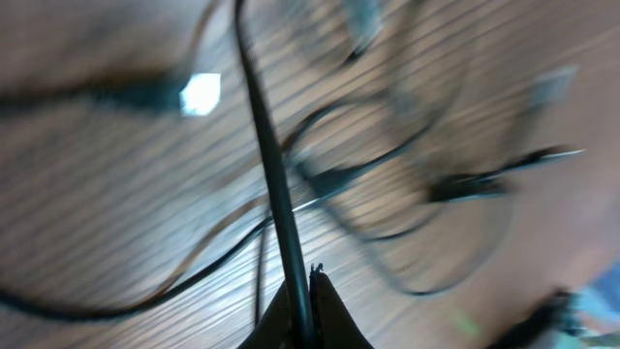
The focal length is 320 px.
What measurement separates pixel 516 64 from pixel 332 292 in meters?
0.24

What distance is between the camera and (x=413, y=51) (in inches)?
7.36

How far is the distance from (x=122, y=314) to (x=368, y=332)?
7.98 inches

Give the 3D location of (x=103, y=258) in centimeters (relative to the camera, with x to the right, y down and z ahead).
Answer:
(-10.3, 4.1, 15.4)

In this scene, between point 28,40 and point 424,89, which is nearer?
point 28,40

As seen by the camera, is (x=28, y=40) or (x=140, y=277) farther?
(x=140, y=277)

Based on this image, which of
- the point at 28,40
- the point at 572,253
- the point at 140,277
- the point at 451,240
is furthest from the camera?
the point at 572,253

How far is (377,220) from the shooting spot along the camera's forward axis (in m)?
0.23

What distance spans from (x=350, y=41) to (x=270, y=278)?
0.15 meters

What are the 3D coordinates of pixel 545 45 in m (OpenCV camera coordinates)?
(0.179, -0.099, 0.237)

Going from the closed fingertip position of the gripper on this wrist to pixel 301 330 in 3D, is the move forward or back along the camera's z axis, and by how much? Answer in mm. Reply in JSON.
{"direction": "back", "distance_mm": 31}

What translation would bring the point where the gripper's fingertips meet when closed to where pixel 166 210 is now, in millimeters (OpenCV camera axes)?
(-72, -16, 64)

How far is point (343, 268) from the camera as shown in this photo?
23.4cm

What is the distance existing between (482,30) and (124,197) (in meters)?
0.23

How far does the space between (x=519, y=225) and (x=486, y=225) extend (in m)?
0.06

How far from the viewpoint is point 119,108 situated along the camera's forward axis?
0.13 metres

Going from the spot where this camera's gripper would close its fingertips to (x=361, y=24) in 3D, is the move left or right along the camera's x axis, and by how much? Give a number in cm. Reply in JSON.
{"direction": "right", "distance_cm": 2.8}

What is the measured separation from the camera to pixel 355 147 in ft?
0.64

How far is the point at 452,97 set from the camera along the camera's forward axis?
0.707 ft

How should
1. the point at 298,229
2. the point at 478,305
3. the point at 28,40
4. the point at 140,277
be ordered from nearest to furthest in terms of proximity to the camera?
the point at 28,40, the point at 140,277, the point at 298,229, the point at 478,305

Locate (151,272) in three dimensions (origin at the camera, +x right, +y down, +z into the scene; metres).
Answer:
(-0.086, 0.053, 0.169)

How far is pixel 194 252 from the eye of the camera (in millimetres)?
175

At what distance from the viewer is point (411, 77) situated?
0.635 ft

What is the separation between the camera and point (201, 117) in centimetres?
14.9

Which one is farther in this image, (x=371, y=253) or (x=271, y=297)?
(x=371, y=253)

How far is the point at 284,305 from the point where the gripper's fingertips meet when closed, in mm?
26

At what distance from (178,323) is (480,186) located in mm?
247
